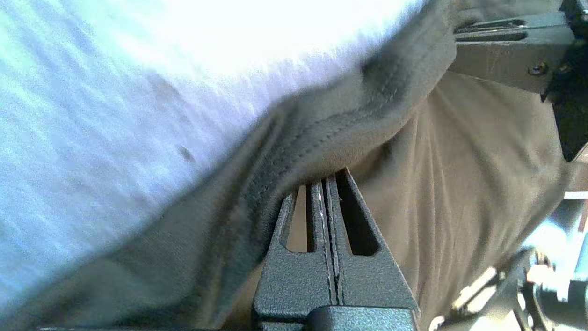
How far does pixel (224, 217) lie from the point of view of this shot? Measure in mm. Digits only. 123
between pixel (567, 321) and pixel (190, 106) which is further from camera pixel (567, 321)
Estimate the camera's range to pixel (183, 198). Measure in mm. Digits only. 115
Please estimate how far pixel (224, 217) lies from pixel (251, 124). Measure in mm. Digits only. 40
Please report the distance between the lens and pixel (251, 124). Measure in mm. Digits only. 126
